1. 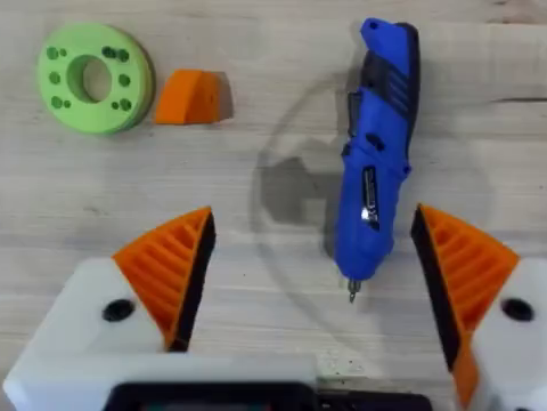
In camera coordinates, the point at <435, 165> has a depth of 34.5cm.
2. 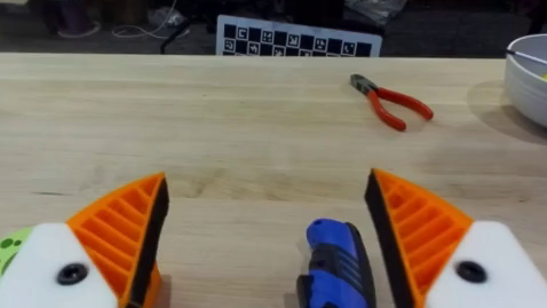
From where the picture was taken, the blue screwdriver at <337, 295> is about 28.0cm away.
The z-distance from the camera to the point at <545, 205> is 40.1cm.
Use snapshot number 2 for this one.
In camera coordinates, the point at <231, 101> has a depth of 54.5cm.
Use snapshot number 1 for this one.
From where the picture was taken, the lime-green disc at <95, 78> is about 36.6cm away.
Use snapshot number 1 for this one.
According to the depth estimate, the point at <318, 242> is 37.3cm from the camera.
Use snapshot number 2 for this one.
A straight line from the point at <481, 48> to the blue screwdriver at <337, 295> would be 293.5cm long.
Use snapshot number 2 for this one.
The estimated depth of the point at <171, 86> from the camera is 57.5cm.
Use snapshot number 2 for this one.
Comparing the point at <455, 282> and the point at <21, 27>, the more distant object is the point at <21, 27>.
